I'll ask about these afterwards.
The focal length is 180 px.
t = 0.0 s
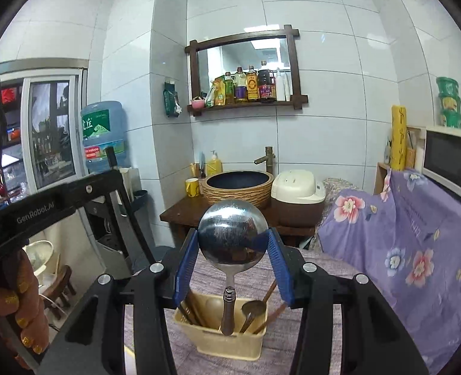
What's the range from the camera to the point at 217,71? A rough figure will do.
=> ~108 centimeters
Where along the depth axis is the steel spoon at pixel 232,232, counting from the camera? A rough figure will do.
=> ~11 centimeters
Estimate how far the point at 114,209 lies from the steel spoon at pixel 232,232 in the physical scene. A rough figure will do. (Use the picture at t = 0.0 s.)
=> ~95 centimeters
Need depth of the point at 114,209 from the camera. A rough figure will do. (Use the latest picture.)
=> ~83 centimeters
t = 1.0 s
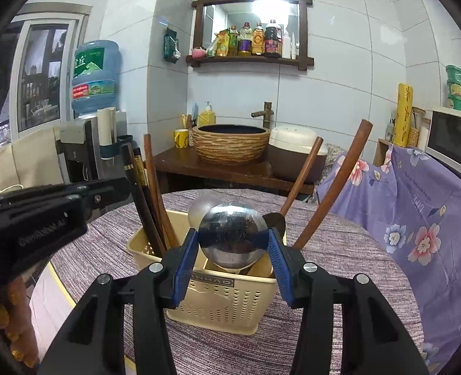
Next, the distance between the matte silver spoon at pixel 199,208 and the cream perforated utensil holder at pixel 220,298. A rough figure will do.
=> ~9 centimeters
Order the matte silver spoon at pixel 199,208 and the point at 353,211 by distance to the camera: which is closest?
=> the matte silver spoon at pixel 199,208
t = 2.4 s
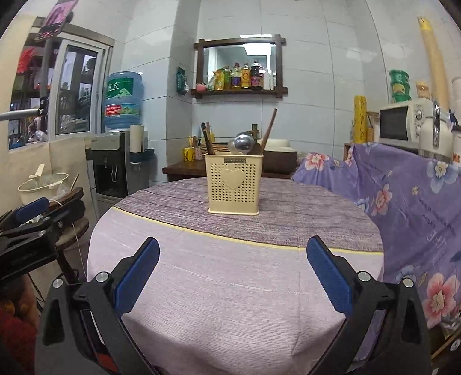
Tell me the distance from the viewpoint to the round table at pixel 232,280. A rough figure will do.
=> ~25 centimeters
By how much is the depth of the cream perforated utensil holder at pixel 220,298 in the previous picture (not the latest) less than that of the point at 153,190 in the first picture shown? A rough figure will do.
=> 86 centimeters
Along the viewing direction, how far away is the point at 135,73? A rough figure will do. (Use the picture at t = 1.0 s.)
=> ~72 centimeters
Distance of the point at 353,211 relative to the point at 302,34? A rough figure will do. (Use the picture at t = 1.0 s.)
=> ~99 centimeters
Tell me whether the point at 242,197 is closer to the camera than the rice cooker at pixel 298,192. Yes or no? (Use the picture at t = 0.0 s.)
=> no
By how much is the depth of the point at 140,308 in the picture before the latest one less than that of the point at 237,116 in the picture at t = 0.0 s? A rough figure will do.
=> 108 centimeters
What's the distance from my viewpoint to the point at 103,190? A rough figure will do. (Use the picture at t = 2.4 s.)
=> ~108 centimeters
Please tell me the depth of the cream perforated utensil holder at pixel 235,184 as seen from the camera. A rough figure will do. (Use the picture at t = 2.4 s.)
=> ~46 centimeters
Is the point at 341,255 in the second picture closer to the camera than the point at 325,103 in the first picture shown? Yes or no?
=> yes
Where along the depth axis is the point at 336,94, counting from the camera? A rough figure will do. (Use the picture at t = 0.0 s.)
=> ~89 centimeters
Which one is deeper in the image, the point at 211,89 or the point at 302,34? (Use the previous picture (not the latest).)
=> the point at 211,89
